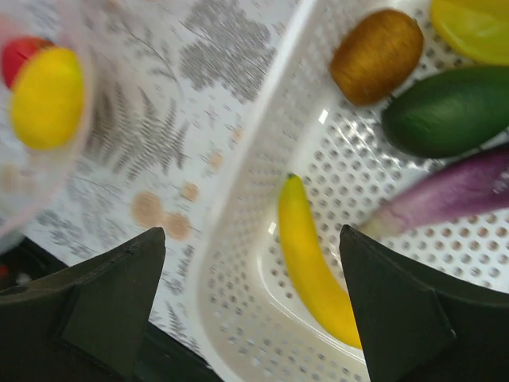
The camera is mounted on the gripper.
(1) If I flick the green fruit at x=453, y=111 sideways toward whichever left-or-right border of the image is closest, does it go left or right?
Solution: right
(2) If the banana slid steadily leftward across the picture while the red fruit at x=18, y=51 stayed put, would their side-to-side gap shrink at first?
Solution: yes
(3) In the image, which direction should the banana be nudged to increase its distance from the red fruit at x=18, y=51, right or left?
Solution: right
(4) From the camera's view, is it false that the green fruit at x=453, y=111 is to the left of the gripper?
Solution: yes
